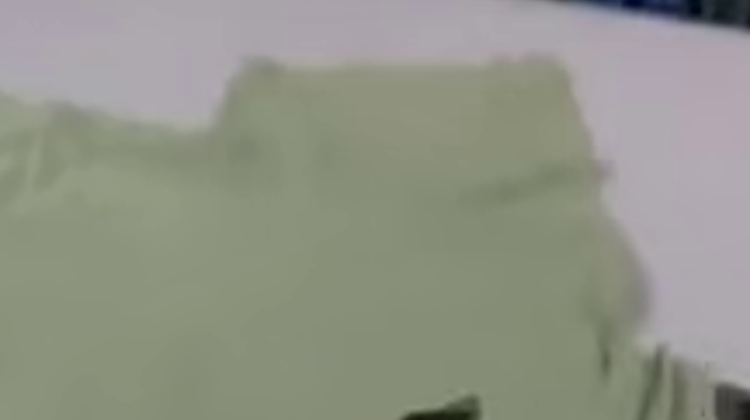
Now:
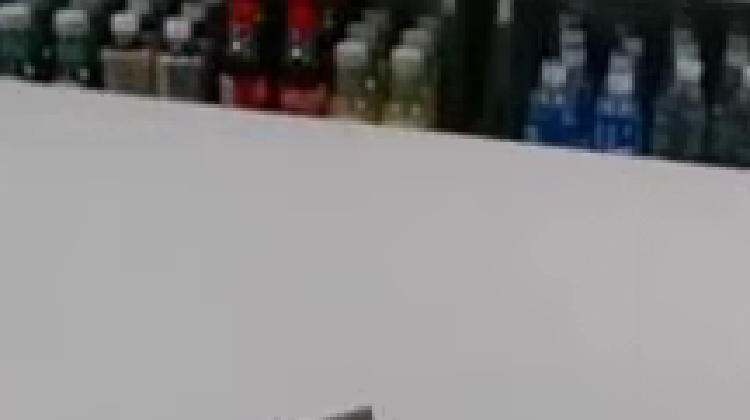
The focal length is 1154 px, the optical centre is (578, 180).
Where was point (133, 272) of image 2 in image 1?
[193, 104]
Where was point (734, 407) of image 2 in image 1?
[742, 249]
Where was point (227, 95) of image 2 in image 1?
out of view
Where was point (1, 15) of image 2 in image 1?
out of view
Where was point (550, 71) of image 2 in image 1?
out of view
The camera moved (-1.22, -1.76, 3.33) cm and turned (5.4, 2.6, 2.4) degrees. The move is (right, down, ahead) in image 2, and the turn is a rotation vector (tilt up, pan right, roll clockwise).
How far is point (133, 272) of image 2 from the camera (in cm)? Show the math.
Same point in image 1: (193, 104)
Lens distortion: small
With the camera's turn undone = (193, 104) rotated by (-5.4, -2.6, -2.4) degrees = (134, 230)
Parallax in y = 230 - 272 = -42 px
Pixels from centre = 230 - 180 = 50 px
Depth = (focal length * move down - pixels from centre * move ahead) / parallax = (1154 * (-1.76) - 50 * 3.33) / (-42) = (-2031.04 - 166.5) / (-42) = -2197.54 / (-42) = 52.3 cm
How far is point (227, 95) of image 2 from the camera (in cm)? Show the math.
Same point in image 1: out of view, so can't triangulate
Depth: about 143.4 cm
